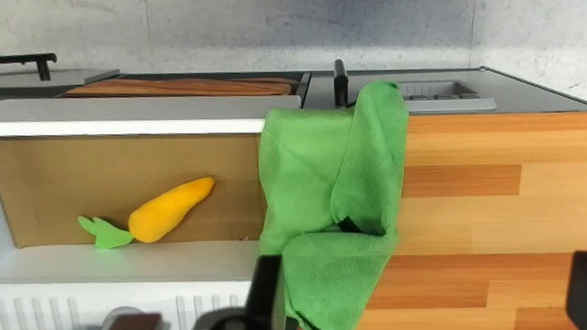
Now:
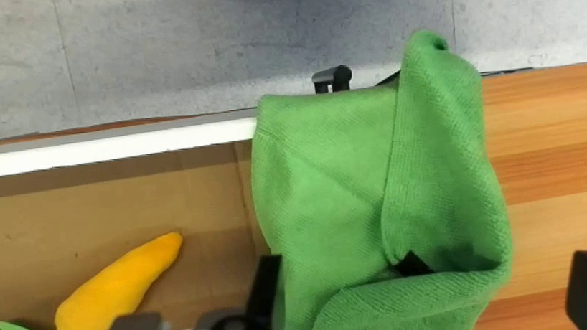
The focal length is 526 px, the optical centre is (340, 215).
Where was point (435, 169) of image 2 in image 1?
[363, 172]
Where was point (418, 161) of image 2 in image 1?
[355, 165]
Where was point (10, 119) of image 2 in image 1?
[98, 53]
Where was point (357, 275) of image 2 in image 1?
[314, 226]
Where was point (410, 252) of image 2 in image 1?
[347, 217]
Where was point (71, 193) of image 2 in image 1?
[147, 141]
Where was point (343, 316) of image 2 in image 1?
[298, 248]
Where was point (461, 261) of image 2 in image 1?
[375, 227]
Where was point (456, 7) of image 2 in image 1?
[477, 5]
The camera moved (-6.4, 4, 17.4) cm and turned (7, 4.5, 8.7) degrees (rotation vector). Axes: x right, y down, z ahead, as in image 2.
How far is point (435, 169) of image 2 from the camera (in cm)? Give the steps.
In image 1: (363, 172)
Lens distortion: small
With the camera's turn undone = (363, 172) rotated by (-7, -4.5, -8.7) degrees = (320, 236)
Disparity in x = 320 - 435 = -115 px
Pixels from centre = 320 - 340 = -20 px
Depth = (focal length * move right - pixels from centre * move ahead) / disparity = (526 * (-6.4) - (-20) * 17.4) / (-115) = (-3366.4 - (-348)) / (-115) = -3018.4 / (-115) = 26.2 cm
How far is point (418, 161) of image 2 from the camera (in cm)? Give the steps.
In image 1: (355, 165)
Lens distortion: small
With the camera's turn undone = (355, 165) rotated by (-7, -4.5, -8.7) degrees = (311, 231)
Disparity in x = 311 - 418 = -107 px
Pixels from centre = 311 - 340 = -29 px
Depth = (focal length * move right - pixels from centre * move ahead) / disparity = (526 * (-6.4) - (-29) * 17.4) / (-107) = (-3366.4 - (-504.6)) / (-107) = -2861.8 / (-107) = 26.7 cm
